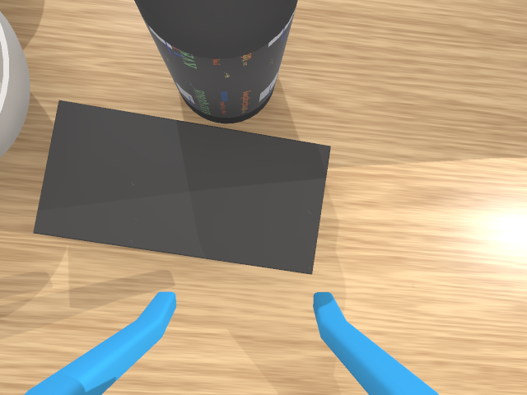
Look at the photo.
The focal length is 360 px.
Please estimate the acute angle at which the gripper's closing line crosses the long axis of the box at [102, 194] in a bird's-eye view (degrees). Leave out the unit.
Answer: 9
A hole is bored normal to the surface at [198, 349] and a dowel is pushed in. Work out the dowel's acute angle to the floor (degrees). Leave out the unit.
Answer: 90
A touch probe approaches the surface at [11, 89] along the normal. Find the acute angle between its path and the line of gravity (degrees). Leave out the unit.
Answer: 90
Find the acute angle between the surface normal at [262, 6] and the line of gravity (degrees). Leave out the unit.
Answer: 58
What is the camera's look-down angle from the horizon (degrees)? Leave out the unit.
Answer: 85
